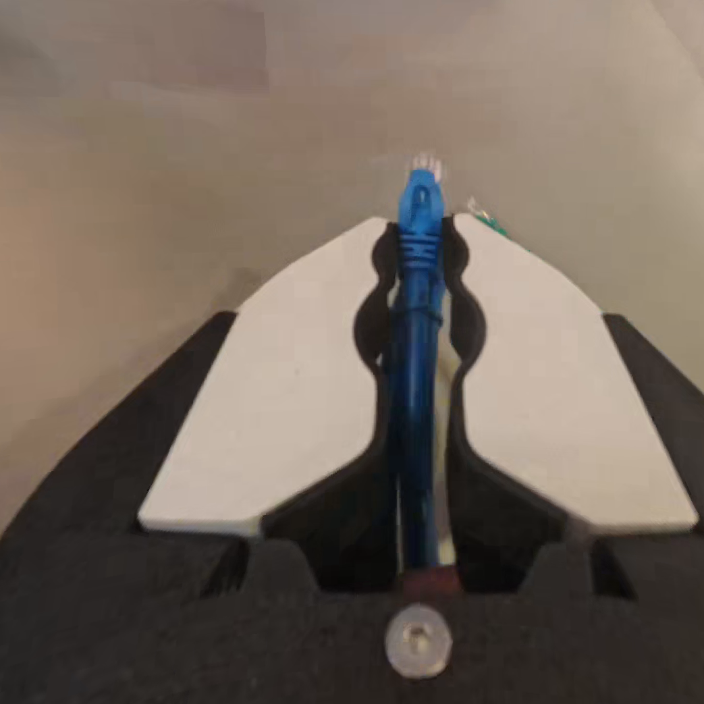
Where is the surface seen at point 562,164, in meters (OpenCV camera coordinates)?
(0.128, -0.114, 0.294)

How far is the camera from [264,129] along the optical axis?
0.883 feet

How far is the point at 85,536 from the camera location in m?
0.070

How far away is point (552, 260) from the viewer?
0.277 metres

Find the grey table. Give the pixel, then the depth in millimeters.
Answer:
[127,177], 253 millimeters

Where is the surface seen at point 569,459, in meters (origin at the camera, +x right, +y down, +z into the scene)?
(0.029, 0.013, 0.070)

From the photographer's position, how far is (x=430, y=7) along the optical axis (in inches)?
12.06

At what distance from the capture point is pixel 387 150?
27.8 cm

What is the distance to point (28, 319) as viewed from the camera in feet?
0.764

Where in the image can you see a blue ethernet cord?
[416,352]

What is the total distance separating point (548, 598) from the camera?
0.055m

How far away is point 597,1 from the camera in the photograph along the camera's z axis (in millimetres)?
333
